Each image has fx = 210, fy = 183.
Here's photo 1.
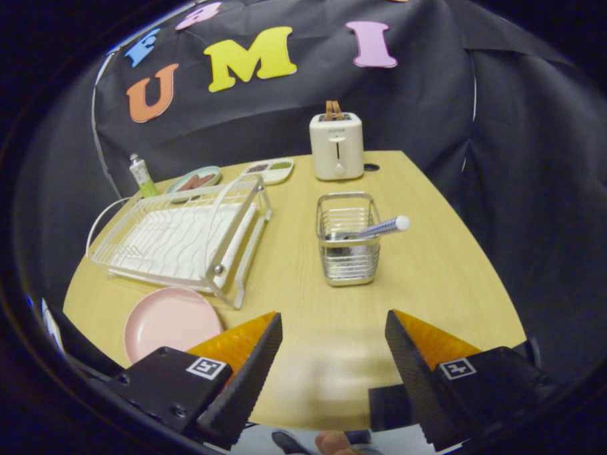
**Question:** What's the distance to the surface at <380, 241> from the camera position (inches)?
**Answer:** I'd say 12.8 inches.

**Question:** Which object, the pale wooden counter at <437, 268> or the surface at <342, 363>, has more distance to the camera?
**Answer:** I think the pale wooden counter at <437, 268>.

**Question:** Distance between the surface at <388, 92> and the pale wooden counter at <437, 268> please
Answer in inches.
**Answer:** Close to 28.1 inches.

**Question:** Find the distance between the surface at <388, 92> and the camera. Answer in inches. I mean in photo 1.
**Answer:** I'd say 22.6 inches.

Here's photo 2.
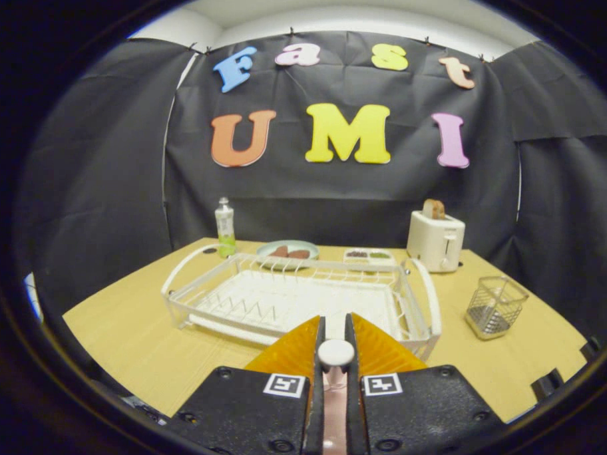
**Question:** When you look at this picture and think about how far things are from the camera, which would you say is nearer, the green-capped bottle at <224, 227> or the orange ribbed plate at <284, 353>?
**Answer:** Should be the orange ribbed plate.

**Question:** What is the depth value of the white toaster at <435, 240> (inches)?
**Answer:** It's about 19.4 inches away.

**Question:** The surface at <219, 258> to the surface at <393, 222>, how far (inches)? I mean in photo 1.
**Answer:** Roughly 8.4 inches in a straight line.

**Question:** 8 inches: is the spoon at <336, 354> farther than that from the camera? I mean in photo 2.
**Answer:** No

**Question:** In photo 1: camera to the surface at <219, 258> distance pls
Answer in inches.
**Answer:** The camera is 10.3 inches from the surface at <219, 258>.

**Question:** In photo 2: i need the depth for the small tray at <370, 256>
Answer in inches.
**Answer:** Approximately 25.6 inches.

